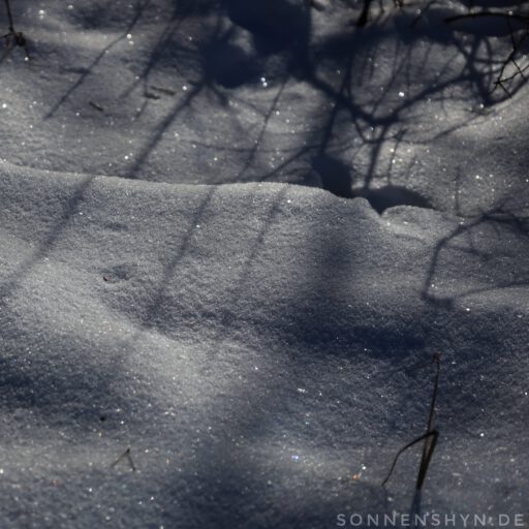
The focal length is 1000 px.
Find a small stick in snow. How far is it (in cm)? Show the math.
Location: (425, 436)
Endpoints: (416, 489), (440, 355)
Size in the image = √((440 - 416)² + (489 - 355)²) = 136 px
True size ≈ 15.0 cm
Distance = focal length × true size / size in the image = 1000 × 15.0 / 136 = 110.3 cm
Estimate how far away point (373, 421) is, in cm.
115.0
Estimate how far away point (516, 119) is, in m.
1.51
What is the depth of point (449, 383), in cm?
118.3
